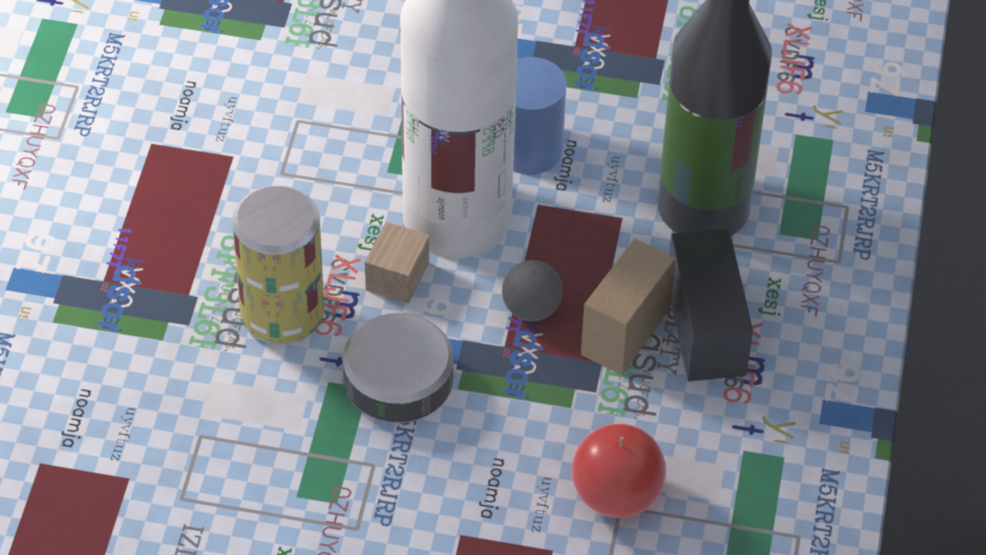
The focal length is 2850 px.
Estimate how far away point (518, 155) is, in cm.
232.0
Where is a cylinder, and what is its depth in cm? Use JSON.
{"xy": [539, 115], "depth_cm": 228.0}
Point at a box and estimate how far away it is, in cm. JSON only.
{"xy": [710, 306], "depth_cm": 218.1}
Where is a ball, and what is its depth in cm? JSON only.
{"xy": [532, 290], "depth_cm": 221.0}
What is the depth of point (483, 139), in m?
2.174
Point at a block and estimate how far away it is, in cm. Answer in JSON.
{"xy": [396, 262], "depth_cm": 223.3}
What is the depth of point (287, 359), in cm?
221.8
